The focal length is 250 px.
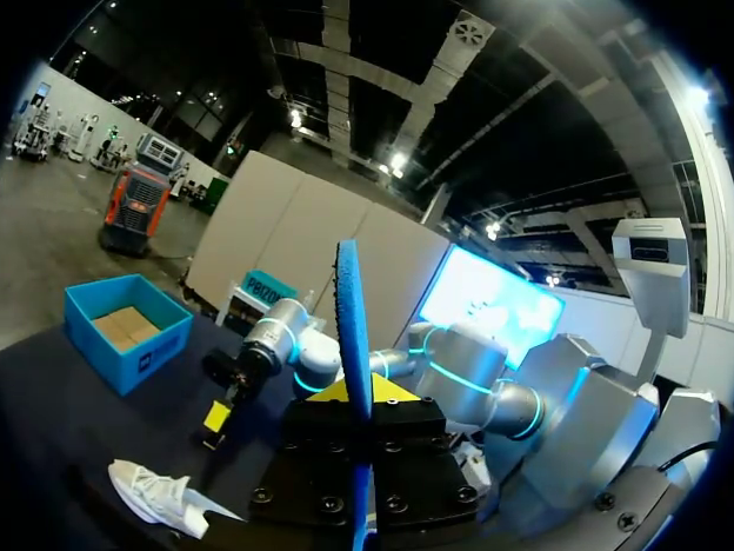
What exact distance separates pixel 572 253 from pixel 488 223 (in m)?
2.568

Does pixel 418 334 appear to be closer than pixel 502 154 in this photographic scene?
Yes

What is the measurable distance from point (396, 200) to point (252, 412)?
6.896 meters

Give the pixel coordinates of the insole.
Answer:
(351, 332)

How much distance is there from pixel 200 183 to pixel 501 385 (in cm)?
739.8

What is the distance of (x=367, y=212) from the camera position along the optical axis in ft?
7.378

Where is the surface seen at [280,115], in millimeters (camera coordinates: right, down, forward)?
(-2753, -5108, 6425)

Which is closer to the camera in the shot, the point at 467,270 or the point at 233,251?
the point at 467,270

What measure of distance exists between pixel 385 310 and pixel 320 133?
254.28 inches

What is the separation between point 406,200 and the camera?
6.900 m

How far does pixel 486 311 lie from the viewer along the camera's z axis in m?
1.735

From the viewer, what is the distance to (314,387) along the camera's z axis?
0.497m

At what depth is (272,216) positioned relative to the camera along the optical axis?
7.598 feet

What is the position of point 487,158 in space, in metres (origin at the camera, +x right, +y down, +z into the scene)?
(2.384, -2.325, 4.122)

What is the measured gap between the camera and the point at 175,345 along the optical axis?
1.947 feet

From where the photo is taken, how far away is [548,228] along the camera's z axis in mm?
4811

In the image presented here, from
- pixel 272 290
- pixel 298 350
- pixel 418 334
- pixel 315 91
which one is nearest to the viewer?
pixel 298 350

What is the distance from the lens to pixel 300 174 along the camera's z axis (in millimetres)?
2306
